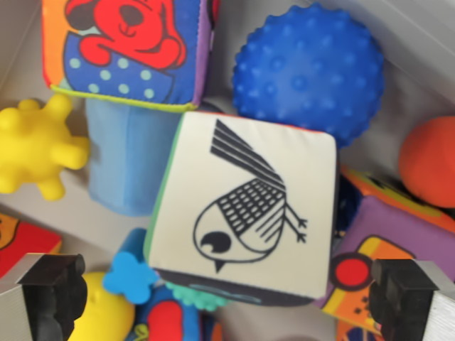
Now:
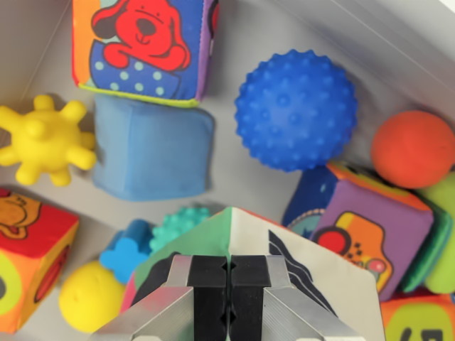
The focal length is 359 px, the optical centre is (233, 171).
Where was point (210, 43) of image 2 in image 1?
[210, 35]
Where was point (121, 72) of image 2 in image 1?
[101, 71]
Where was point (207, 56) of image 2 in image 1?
[206, 51]
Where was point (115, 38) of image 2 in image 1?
[94, 29]
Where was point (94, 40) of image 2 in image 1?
[69, 32]
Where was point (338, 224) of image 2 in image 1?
[360, 251]
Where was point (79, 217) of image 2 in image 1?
[63, 237]
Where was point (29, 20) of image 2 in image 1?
out of view
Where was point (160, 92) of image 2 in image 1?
[149, 95]
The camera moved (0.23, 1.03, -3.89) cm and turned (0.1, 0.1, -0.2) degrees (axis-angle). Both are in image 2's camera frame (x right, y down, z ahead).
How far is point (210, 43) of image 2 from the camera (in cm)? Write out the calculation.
Match in image 1: (210, 35)
Lens distortion: small
With the camera's turn undone = (210, 35) rotated by (-0.1, -0.1, 0.2) degrees = (210, 36)
Shift in y = 36 - 43 = -7 px, too small to triangulate
Depth by eye ≈ 22.9 cm
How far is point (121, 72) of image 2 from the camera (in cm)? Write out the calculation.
Match in image 1: (101, 71)
Lens distortion: small
With the camera's turn undone = (101, 71) rotated by (-0.1, -0.1, 0.2) degrees = (101, 71)
Shift in x = 101 - 121 = -20 px
Pixels from centre = 101 - 233 = -132 px
Depth = (focal length * move right - pixels from centre * move ahead) / shift = (359 * 0.23 - (-132) * (-3.89)) / (-20) = (82.57 - 513.48) / (-20) = -430.91 / (-20) = 21.5 cm
